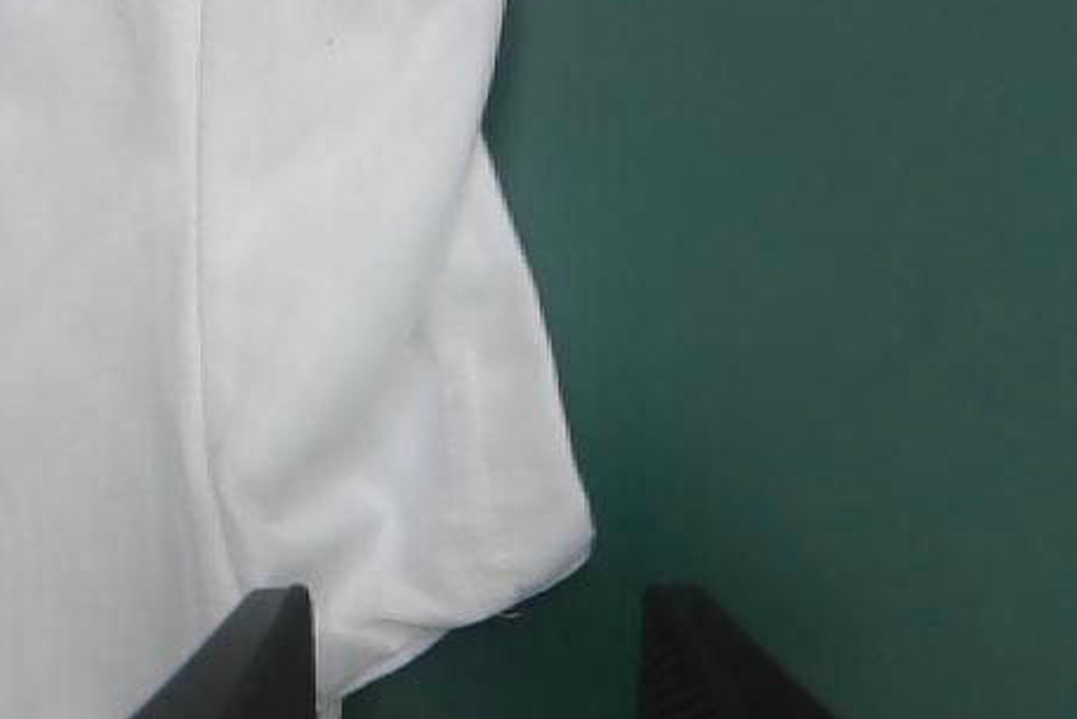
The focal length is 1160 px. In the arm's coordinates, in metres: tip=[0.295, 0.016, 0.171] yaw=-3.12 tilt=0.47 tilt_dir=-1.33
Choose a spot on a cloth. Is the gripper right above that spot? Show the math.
Cloth: at (119, 300)
Spot straight below the gripper: (508, 597)
Gap right in the image ≈ -0.071 m
Gap up in the image ≈ 0.051 m
Image right, in the arm's axes = (cos(yaw), sin(yaw)) = (cos(-3.12), sin(-3.12)) = (-1.000, -0.022)
Image up, in the arm's axes = (-sin(yaw), cos(yaw)) = (0.022, -1.000)
Move = gap right * image right + gap up * image up = -0.071 * (-1.000, -0.022) + 0.051 * (0.022, -1.000) = (0.072, -0.049) m
New position = tip + move = (0.295, 0.016) + (0.072, -0.049) = (0.367, -0.033) m
Length of the move = sqrt(0.072^2 + (-0.049)^2) = 0.087 m
Lined up (within 0.02 m)? 0.087 >= 0.02, so no
